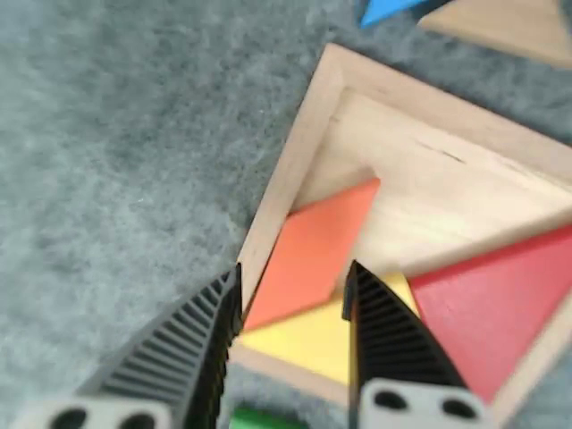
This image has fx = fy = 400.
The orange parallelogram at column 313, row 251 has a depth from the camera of 5.7 in.
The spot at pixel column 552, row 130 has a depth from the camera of 5.3 in.
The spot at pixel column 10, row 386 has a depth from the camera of 7.4 in.
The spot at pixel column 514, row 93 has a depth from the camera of 5.2 in.
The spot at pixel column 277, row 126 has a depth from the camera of 5.5 in.
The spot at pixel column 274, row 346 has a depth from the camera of 6.2 in.
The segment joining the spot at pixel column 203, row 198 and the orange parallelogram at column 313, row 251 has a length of 1.8 in.
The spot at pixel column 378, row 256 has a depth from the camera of 6.0 in.
